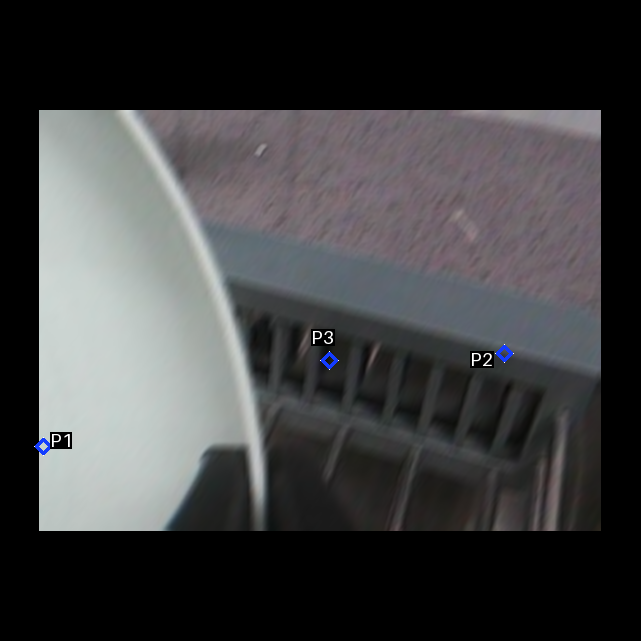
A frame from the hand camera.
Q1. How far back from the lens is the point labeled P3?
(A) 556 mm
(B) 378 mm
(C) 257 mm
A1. B

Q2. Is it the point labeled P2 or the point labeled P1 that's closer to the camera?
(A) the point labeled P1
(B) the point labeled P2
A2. A

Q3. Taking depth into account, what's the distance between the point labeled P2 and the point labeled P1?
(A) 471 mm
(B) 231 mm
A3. B

